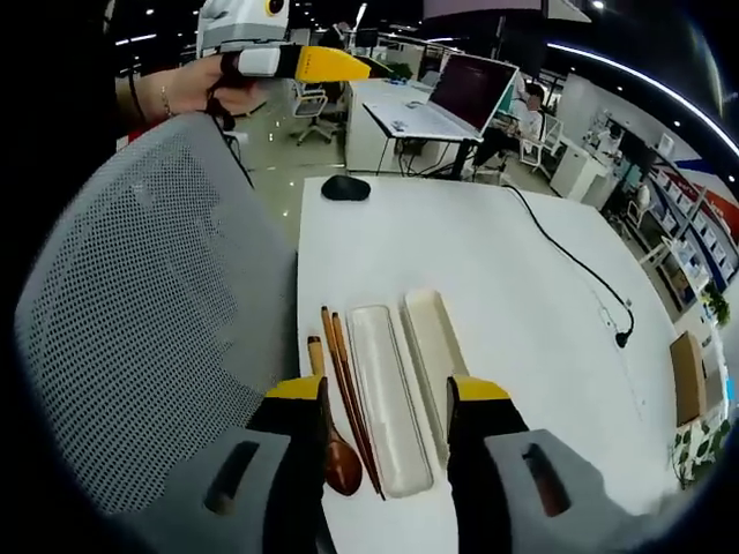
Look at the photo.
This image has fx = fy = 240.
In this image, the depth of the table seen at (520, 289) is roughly 0.384 metres.
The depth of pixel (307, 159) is 2.245 metres.
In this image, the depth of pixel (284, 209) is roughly 1.706 metres.
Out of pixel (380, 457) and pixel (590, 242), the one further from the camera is pixel (590, 242).
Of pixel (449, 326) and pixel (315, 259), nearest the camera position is pixel (449, 326).
